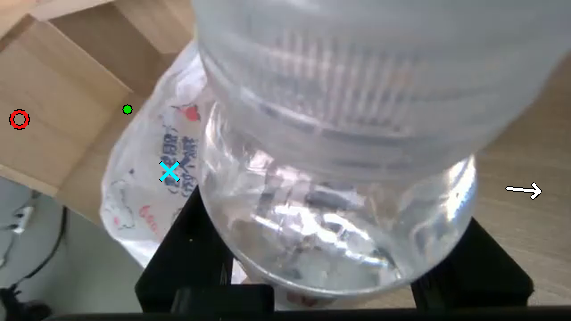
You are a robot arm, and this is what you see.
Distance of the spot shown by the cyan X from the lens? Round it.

about 44 cm

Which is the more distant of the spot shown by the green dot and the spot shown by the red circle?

the spot shown by the green dot

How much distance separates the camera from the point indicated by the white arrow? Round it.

about 29 cm

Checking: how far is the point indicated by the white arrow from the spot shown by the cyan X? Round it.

about 45 cm

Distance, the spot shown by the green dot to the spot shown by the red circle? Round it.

about 21 cm

